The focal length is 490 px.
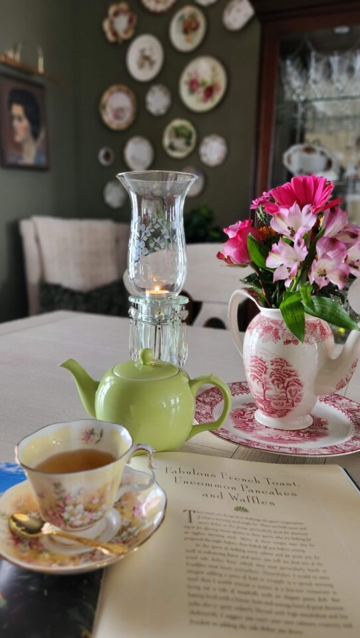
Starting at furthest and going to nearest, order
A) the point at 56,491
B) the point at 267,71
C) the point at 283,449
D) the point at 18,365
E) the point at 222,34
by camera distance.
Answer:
1. the point at 222,34
2. the point at 267,71
3. the point at 18,365
4. the point at 283,449
5. the point at 56,491

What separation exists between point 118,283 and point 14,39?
4.46 ft

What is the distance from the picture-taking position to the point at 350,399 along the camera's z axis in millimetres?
758

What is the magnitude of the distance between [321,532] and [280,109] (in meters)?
2.19

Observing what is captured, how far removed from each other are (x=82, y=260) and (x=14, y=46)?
3.76ft

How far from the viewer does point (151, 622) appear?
0.33 m

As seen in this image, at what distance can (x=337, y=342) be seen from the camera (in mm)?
1067

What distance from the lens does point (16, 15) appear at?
2521mm

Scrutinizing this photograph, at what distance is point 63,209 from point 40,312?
853 millimetres

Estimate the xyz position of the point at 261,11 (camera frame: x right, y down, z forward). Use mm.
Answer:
(354, -1343, 2127)

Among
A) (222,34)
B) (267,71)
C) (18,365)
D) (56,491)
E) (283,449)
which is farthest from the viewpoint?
(222,34)

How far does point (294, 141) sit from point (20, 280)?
1.61m

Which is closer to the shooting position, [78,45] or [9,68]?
[9,68]

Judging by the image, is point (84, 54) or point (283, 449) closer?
point (283, 449)

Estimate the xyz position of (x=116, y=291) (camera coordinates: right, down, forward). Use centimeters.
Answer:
(-34, -15, 262)

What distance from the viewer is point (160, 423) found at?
1.77ft

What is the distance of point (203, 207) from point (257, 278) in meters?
2.02

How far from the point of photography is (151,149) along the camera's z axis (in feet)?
9.56

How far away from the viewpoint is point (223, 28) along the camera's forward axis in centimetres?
260

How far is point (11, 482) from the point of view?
0.50 metres

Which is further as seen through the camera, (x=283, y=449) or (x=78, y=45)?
(x=78, y=45)

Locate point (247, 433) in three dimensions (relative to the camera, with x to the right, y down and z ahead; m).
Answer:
(0.09, 0.15, 0.63)

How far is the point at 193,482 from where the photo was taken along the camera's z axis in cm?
50
